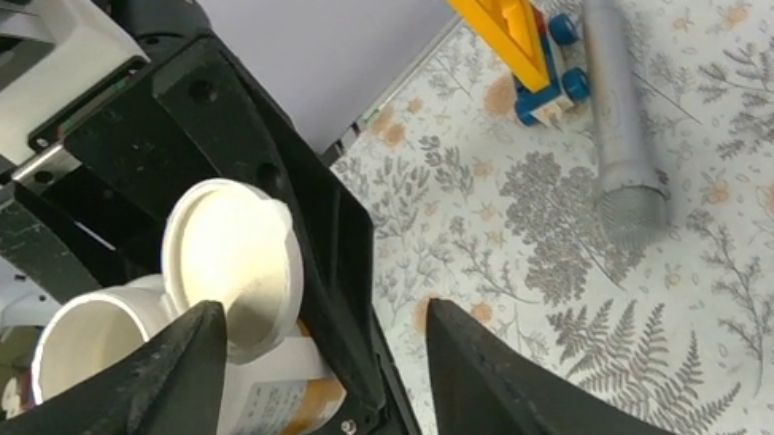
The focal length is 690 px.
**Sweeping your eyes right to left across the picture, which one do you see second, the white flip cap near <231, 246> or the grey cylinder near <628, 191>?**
the white flip cap

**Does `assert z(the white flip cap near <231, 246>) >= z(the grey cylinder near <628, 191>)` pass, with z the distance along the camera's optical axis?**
no

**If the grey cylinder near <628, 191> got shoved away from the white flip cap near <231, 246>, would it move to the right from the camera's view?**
yes

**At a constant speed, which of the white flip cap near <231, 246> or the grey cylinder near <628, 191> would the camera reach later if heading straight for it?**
the grey cylinder

